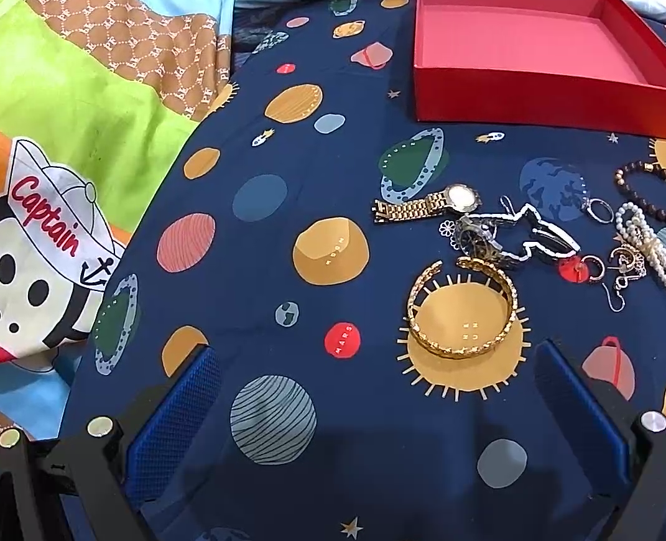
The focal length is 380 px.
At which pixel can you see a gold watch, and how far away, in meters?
(426, 203), 0.226 meters

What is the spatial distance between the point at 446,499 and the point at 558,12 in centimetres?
50.0

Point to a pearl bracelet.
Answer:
(651, 243)

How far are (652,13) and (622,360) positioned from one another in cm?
49.8

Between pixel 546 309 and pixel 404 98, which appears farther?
pixel 404 98

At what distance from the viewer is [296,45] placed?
372 millimetres

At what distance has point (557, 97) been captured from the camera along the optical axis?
0.700 feet

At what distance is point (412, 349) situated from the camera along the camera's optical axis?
0.191 meters

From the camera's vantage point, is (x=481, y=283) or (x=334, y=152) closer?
(x=481, y=283)

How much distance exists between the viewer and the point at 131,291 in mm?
245

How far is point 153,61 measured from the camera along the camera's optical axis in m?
0.352

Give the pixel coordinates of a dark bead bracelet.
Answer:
(657, 193)

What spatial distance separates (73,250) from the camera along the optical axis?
0.946 feet

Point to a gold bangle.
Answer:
(461,309)

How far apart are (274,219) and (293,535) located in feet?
0.622

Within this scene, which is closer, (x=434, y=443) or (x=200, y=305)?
(x=434, y=443)

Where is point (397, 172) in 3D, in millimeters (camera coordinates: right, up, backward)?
(43, 65, -248)

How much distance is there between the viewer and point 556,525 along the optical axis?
0.130 meters

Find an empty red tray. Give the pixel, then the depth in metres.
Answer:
(535, 43), 0.296 metres

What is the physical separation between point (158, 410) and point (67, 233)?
0.946 ft

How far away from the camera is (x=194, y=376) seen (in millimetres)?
102

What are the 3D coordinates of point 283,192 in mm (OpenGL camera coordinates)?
(-34, 53, -259)
